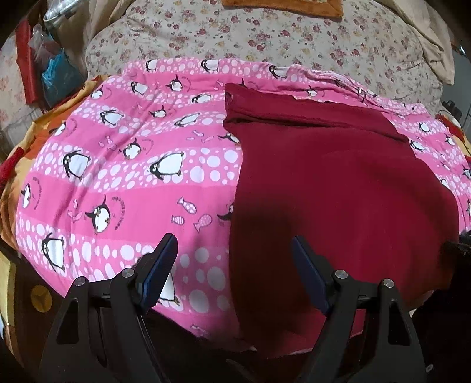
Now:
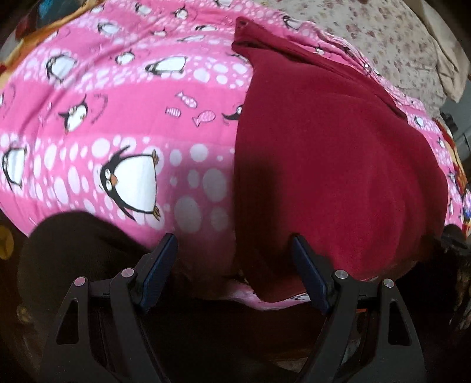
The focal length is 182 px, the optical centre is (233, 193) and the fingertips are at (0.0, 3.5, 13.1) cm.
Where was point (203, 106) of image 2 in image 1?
[201, 210]
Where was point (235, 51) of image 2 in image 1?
[226, 131]
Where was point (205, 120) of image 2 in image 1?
[204, 224]
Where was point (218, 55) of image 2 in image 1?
[211, 141]
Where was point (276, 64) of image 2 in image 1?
[264, 143]
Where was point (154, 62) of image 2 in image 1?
[156, 160]
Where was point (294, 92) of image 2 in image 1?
[283, 171]
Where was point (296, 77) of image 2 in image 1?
[285, 152]
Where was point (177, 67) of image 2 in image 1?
[175, 168]
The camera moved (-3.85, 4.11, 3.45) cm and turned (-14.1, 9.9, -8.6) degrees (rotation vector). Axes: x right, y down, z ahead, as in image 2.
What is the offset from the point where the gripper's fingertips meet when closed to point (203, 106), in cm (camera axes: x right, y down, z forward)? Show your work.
Match in image 1: (201, 210)
Lens distortion: too large to triangulate
Depth by eye: about 14.5 cm
Right of the camera: about -2.6 cm
Down from the camera: about -7.6 cm
Offset = (right, down, depth) - fingertips = (-2.6, -7.6, 14.5) - (0.0, 3.5, 13.1) = (-2.6, -11.1, 1.4) cm
Between the fingers? no
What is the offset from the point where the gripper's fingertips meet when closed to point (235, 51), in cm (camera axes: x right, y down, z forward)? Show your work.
Match in image 1: (226, 131)
Lens distortion: large, but it mostly cancels out here
Without the rotation = (226, 131) rotated by (14.1, -9.9, 8.6) degrees = (206, 70)
Disparity in x = 206 - 235 = -29 px
Pixels from centre = 206 - 233 = -27 px
Depth = (focal length * move right - pixels from centre * move ahead) / disparity = (182 * (-3.85) - (-27) * 3.45) / (-29) = (-700.7 - (-93.15)) / (-29) = -607.55 / (-29) = 20.9 cm
Right of the camera: about 0.3 cm
Down from the camera: about -20.9 cm
Offset = (right, down, depth) - fingertips = (0.3, -20.9, 20.9) - (0.0, 3.5, 13.1) = (0.3, -24.4, 7.8) cm
Between the fingers? no
